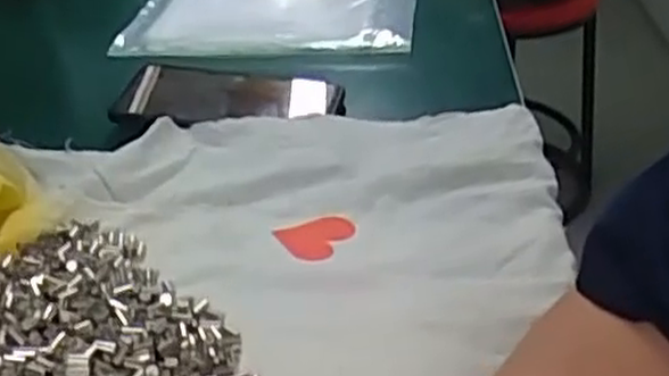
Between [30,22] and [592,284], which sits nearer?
[592,284]

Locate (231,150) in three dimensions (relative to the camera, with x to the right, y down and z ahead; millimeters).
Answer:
(-70, -26, 585)

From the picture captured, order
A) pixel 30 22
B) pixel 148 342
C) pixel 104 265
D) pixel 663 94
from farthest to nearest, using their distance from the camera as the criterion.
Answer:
pixel 663 94 > pixel 30 22 > pixel 104 265 > pixel 148 342

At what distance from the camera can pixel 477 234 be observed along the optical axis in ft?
1.638

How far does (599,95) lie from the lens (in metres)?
1.660

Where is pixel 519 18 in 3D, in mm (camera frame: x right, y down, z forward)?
(314, -290, 1490)

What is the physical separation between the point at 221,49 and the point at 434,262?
33.4 cm

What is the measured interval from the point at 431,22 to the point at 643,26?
101.7cm

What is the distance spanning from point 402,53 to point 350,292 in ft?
0.974

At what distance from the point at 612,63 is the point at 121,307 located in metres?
1.366

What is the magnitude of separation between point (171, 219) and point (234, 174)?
0.184ft

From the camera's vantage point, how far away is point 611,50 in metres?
1.608

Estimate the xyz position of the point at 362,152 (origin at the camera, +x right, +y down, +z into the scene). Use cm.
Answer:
(1.8, -2.3, 57.1)

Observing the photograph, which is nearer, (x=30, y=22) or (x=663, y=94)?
(x=30, y=22)

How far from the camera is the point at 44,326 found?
415 millimetres

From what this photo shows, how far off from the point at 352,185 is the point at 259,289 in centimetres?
10.5

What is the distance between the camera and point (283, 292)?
1.540 ft

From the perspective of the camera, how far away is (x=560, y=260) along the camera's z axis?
476 millimetres

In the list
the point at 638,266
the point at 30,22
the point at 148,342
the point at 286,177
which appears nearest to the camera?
the point at 638,266

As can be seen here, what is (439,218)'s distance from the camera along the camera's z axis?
1.696 ft

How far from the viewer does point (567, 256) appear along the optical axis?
481 mm

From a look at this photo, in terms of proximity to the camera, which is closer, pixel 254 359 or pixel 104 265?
pixel 254 359

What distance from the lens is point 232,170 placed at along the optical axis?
562 mm
